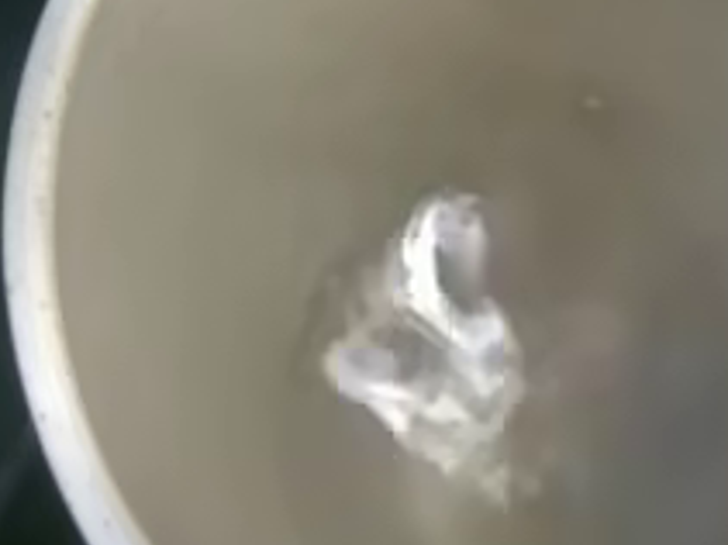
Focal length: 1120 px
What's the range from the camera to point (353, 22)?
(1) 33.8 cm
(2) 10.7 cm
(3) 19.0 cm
2
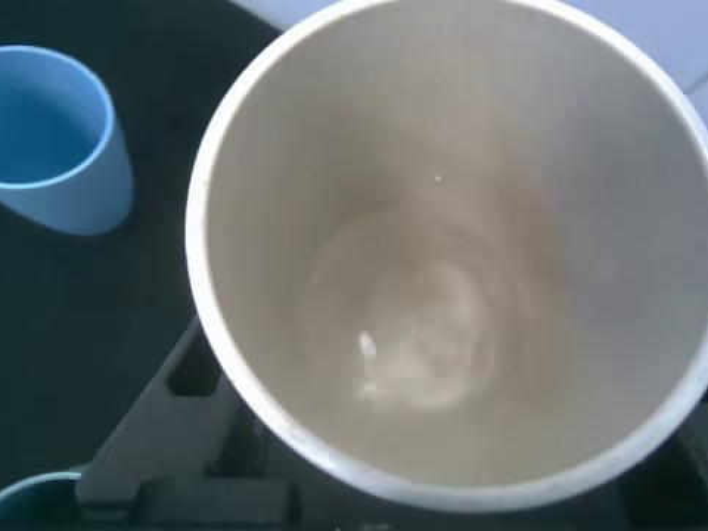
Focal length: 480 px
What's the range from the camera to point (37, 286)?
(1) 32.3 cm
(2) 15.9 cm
1
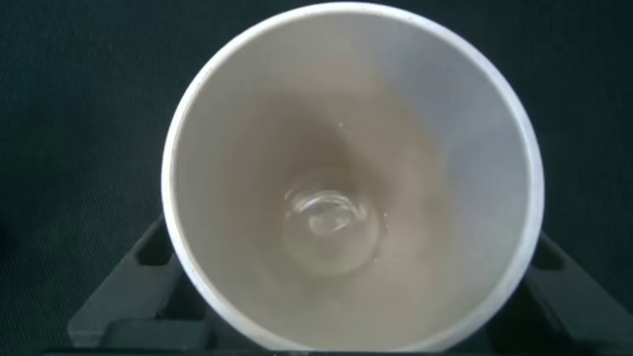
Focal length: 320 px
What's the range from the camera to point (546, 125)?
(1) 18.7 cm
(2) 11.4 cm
1
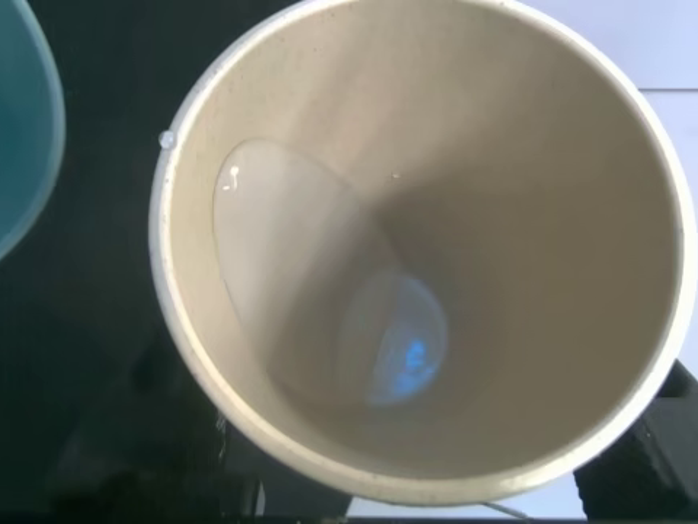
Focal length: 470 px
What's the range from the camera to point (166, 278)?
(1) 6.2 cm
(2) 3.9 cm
1
